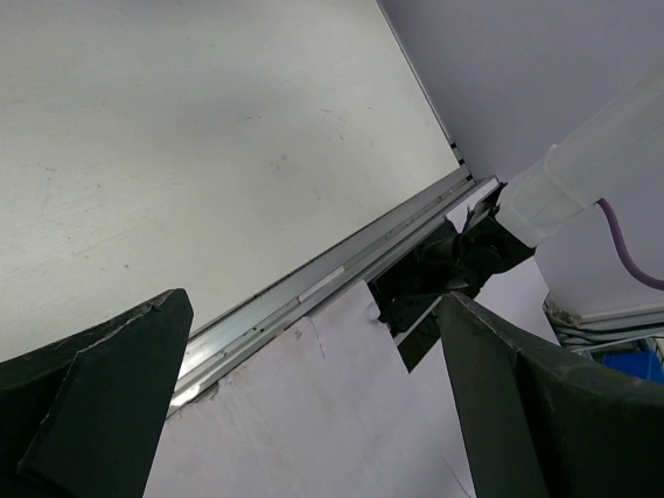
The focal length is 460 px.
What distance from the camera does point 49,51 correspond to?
34.9 centimetres

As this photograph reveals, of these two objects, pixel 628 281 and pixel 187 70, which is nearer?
pixel 187 70

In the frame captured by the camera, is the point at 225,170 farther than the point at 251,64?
No

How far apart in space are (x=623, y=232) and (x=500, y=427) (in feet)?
2.368

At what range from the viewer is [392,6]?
74.2cm

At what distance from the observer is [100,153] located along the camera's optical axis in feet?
1.162

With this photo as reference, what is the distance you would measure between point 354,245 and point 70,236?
28.5cm

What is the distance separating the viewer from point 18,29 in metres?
0.338

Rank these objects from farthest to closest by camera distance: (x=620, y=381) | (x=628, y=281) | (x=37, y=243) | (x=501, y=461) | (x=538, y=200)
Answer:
(x=628, y=281) → (x=538, y=200) → (x=37, y=243) → (x=501, y=461) → (x=620, y=381)

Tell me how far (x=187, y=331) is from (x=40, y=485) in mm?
76

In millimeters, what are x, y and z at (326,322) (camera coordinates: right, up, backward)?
(-6, -72, -449)

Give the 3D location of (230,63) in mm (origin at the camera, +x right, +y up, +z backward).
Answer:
(-103, 189, -464)

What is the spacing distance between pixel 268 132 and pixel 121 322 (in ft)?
1.277

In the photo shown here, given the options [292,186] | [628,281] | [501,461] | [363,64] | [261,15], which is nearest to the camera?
[501,461]

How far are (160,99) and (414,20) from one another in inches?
19.55

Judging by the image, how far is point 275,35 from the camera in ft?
1.703

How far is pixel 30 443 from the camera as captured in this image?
72mm

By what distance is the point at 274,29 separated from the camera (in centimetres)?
52.2

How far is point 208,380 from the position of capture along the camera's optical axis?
36.7 cm

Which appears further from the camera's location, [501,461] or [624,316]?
[624,316]

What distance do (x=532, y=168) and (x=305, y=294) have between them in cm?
24.9

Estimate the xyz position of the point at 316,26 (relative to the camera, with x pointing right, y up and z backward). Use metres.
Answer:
(-0.019, 0.280, -0.573)

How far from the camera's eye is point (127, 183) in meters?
0.362
